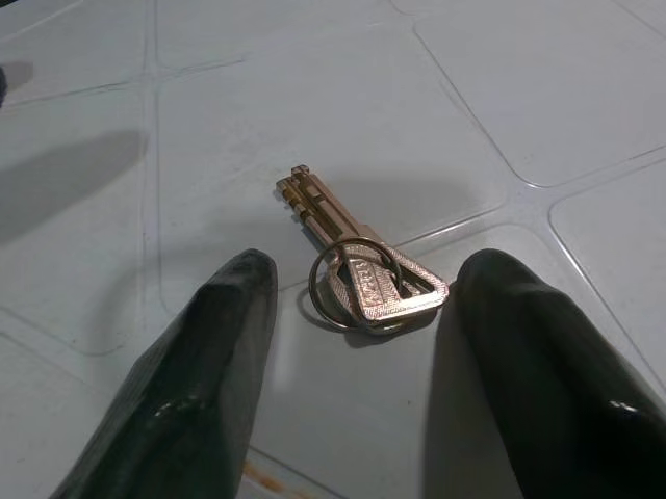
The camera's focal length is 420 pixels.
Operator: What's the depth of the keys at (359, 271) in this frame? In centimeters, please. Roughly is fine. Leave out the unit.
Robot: 11
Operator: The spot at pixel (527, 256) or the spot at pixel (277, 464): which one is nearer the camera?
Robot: spot at pixel (277, 464)
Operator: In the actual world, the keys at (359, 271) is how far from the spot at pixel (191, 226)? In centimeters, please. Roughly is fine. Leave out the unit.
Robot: 5
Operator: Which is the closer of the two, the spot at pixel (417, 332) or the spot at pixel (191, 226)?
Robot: spot at pixel (417, 332)
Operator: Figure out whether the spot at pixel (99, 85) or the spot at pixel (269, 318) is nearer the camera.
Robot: spot at pixel (269, 318)
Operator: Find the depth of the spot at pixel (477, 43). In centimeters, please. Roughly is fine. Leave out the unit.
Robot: 17
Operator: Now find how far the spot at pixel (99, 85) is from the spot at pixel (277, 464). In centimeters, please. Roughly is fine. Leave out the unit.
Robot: 15
